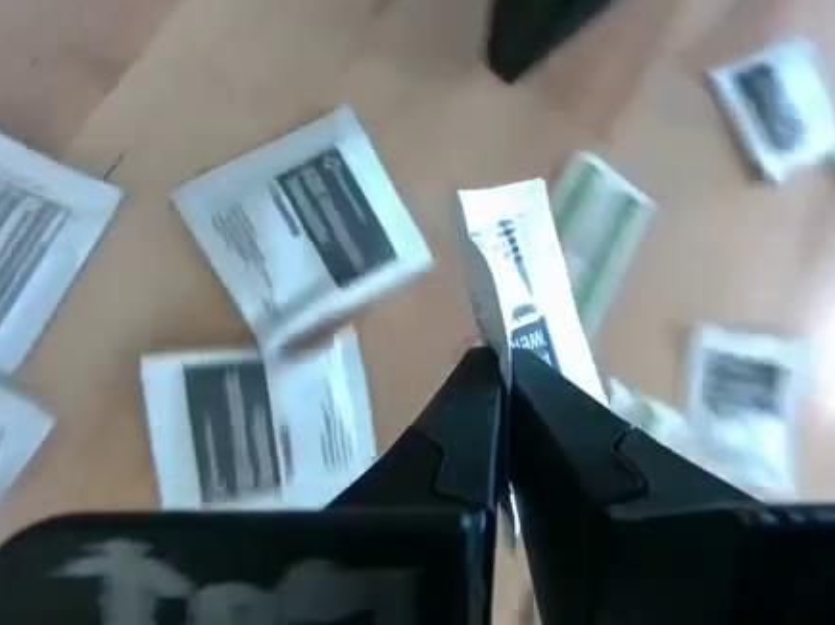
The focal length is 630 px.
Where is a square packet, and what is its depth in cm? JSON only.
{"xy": [296, 215], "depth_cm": 17.7}
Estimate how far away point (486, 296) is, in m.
0.118
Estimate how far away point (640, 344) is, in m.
0.216
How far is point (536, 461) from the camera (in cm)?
8.3
